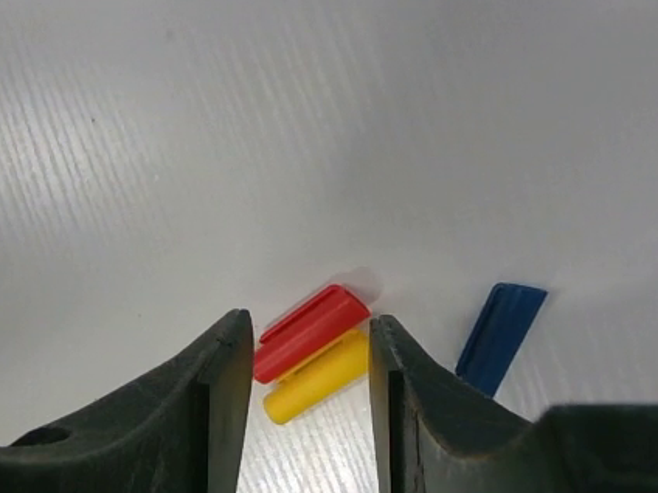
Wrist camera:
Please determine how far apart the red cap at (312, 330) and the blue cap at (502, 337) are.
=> 5.7 centimetres
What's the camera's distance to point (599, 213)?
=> 17.8 centimetres
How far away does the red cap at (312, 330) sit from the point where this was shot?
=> 18.9 centimetres
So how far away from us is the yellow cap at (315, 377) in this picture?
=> 19.0 centimetres
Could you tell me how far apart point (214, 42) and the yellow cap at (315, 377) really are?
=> 10.9 centimetres
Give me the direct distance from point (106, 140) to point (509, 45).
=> 12.9 centimetres
